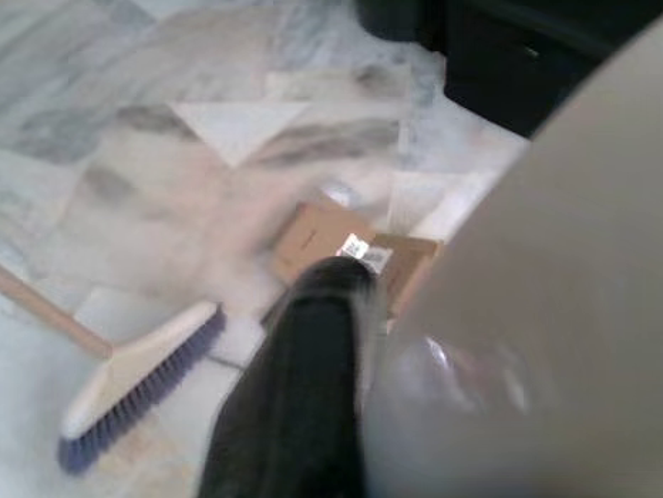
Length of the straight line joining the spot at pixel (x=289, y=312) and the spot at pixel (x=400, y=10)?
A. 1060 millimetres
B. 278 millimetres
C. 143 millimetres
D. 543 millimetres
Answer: A. 1060 millimetres
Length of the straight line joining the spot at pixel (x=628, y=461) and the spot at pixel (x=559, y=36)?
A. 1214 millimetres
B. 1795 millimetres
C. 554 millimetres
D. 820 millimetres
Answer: D. 820 millimetres
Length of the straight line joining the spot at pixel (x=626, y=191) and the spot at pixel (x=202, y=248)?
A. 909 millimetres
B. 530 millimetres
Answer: A. 909 millimetres
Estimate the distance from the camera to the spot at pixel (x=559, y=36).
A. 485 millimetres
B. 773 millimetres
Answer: B. 773 millimetres
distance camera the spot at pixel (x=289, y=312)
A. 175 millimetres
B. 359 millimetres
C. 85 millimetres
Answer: C. 85 millimetres
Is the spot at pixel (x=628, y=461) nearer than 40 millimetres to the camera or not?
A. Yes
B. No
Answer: B. No
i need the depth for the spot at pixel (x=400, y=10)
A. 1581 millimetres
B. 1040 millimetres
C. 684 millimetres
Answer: B. 1040 millimetres
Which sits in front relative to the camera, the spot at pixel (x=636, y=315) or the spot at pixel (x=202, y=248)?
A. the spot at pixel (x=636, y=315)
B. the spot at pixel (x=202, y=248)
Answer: A. the spot at pixel (x=636, y=315)
